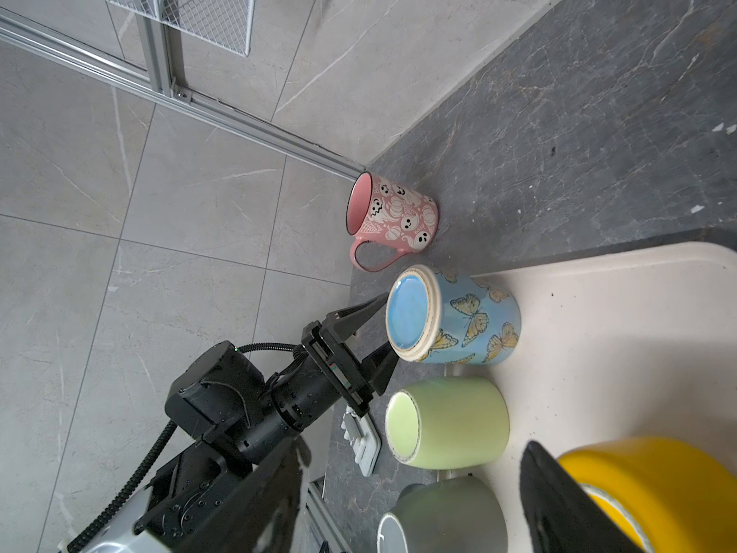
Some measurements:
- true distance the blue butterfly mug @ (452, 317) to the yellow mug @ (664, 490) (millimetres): 159
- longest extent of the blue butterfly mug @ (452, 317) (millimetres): 135
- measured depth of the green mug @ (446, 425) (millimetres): 272
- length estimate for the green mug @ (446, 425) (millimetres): 121
